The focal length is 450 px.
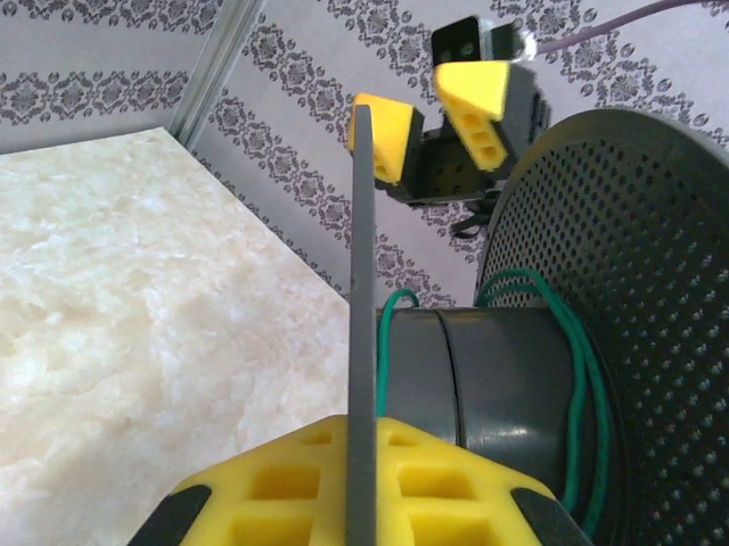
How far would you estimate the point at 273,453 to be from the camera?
75 mm

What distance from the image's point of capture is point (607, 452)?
0.113 metres

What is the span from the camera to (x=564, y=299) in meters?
0.141

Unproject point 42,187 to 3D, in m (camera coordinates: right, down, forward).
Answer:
(-0.376, -0.107, 0.530)

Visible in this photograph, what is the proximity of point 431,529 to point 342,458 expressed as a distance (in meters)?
0.018

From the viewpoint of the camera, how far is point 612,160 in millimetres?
116

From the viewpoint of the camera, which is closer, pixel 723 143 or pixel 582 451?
pixel 582 451

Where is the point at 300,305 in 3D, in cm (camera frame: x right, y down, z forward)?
(-8.4, 4.3, 66.8)

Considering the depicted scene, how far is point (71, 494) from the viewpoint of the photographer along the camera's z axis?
0.361 metres

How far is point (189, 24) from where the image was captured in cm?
62.3

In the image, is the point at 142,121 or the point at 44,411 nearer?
the point at 44,411

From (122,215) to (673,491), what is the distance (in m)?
0.618

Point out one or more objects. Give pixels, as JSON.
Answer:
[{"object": "green cable", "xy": [384, 341]}]

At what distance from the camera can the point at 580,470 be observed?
4.49 inches

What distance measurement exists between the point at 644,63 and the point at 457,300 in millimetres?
399

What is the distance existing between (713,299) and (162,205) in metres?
0.650

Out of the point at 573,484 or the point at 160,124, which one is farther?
the point at 160,124

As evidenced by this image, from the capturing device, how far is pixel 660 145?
0.328 ft
